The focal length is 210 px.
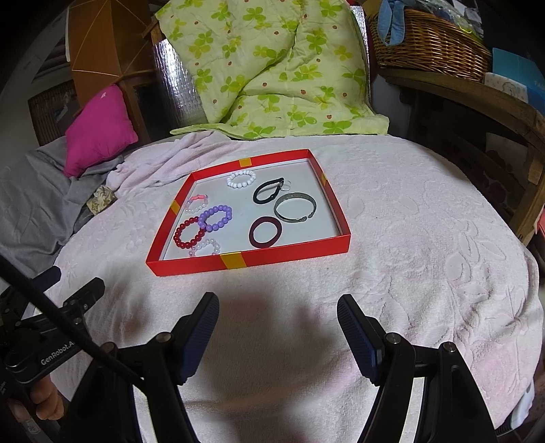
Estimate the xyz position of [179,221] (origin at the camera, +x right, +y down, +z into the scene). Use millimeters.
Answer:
(-168, -32, 335)

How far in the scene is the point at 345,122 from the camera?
0.563 meters

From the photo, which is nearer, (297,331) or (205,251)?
(297,331)

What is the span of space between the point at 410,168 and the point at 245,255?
1.344ft

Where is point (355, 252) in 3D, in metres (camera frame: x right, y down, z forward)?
(0.096, 0.015, 0.242)

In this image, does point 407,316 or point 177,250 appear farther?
point 177,250

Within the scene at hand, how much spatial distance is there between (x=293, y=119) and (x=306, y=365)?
0.736 metres

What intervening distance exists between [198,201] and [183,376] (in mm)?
353

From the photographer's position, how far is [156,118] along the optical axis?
806mm

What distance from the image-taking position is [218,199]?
0.363 meters

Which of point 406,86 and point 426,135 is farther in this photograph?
point 426,135

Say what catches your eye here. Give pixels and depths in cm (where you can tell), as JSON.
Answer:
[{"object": "silver cuff", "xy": [295, 207], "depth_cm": 31.3}, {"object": "pink towel", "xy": [408, 272], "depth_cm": 21.0}, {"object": "red bead bracelet", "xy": [188, 234]}, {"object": "red tray", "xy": [250, 260], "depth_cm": 24.0}, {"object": "wicker basket", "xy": [433, 40]}]

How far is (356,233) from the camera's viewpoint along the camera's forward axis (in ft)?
0.872

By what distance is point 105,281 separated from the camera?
0.267 meters

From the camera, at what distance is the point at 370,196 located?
0.319 meters

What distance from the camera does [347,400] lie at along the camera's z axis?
5.13 inches

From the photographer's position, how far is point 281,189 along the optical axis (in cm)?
34.9

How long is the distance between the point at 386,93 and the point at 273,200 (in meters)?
0.907
